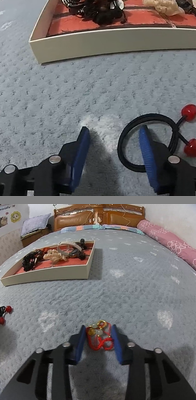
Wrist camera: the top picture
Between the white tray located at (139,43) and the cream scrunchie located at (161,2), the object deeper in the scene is the cream scrunchie.
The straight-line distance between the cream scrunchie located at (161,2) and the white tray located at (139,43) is 11.2cm.
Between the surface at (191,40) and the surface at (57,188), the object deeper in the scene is the surface at (191,40).
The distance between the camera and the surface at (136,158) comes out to 11.1cm.
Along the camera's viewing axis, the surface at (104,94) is 14.8cm out.
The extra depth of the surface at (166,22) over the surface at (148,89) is 7.3cm.
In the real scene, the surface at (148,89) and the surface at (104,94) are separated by 4.4cm, point to point.
